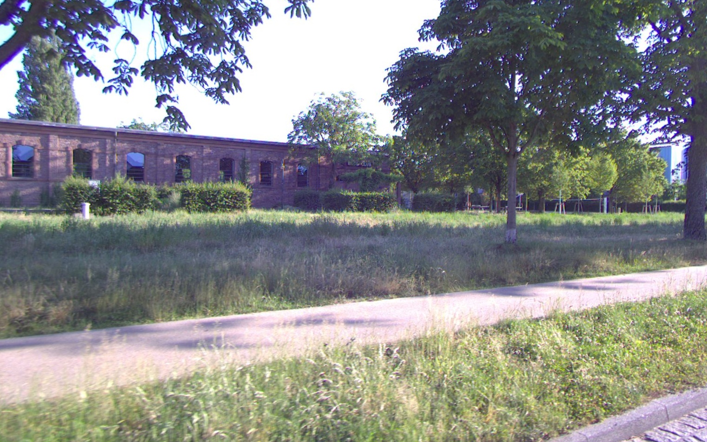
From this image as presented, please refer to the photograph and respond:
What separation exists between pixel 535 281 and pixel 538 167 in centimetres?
4024

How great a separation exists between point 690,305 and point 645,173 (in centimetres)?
5220

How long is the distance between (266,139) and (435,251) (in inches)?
1621

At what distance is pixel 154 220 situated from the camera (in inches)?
416

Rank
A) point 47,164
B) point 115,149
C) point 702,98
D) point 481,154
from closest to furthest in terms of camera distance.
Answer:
point 702,98 < point 47,164 < point 115,149 < point 481,154

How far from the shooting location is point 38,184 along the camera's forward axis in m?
37.1

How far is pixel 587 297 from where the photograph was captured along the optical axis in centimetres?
640

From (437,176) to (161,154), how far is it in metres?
30.0

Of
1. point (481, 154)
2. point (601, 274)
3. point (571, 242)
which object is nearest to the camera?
point (601, 274)

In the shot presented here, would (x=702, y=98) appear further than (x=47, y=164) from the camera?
No

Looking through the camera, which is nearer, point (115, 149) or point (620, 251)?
point (620, 251)

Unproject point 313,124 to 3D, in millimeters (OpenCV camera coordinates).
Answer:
(-4202, -9636, 47409)

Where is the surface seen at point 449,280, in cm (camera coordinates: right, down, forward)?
(153, 91, 737)

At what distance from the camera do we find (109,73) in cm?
887

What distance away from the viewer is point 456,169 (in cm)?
5629

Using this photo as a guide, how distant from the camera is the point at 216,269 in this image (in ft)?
20.9

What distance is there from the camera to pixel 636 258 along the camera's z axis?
1072cm

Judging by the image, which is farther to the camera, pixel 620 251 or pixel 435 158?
pixel 435 158

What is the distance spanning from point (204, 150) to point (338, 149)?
13.1 metres

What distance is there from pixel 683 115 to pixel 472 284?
1445cm

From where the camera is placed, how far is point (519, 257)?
31.1ft

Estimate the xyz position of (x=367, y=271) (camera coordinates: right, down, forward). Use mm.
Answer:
(215, 756, 7131)

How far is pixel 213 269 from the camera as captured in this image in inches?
251
